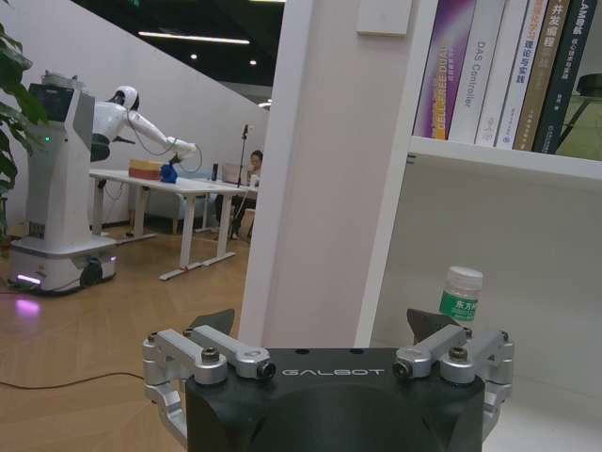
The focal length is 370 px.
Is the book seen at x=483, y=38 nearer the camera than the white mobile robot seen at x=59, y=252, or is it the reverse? book
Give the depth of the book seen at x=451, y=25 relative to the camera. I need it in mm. 435
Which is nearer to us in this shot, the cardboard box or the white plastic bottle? white plastic bottle
